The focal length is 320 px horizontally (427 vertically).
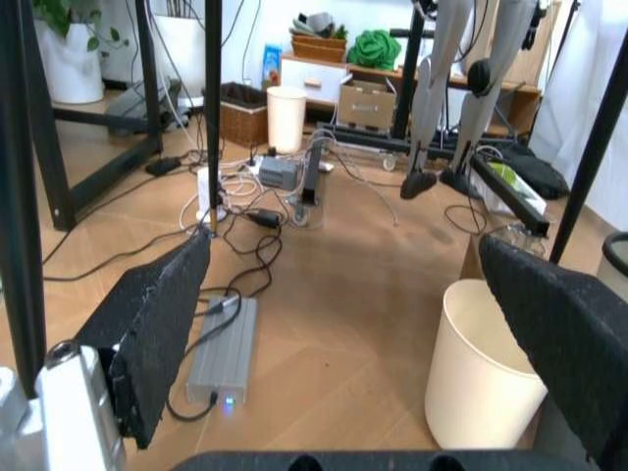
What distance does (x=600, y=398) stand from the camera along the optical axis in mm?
76

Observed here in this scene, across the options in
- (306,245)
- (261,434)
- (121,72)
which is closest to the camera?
(261,434)

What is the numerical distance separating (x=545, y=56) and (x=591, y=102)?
0.470m

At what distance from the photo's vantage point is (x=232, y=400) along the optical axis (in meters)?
0.741

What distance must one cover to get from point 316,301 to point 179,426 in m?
0.486

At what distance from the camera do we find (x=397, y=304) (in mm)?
1068

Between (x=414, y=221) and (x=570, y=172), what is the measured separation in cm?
114.8

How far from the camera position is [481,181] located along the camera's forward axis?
1778 millimetres

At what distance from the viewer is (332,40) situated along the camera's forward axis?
2.173 m

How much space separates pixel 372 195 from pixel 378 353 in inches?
35.19

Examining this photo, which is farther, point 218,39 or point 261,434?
point 218,39

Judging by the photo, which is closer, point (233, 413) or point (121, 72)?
point (233, 413)

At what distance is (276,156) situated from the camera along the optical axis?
6.035 ft

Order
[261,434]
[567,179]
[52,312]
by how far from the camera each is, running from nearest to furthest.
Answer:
[261,434]
[52,312]
[567,179]

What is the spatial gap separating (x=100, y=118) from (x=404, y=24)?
208.3 centimetres

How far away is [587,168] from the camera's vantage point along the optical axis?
0.969m

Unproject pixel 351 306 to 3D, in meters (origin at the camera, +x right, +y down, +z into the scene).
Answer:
(0.130, 0.166, 1.039)

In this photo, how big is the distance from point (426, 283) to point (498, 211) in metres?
0.775

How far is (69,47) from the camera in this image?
2172mm

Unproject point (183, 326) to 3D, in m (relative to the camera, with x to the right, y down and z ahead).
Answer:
(-0.041, 0.021, 0.102)

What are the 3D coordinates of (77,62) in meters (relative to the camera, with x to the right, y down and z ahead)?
(-1.668, -0.939, 2.232)

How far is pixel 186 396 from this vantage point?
29.29 inches

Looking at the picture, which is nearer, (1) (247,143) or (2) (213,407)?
(2) (213,407)
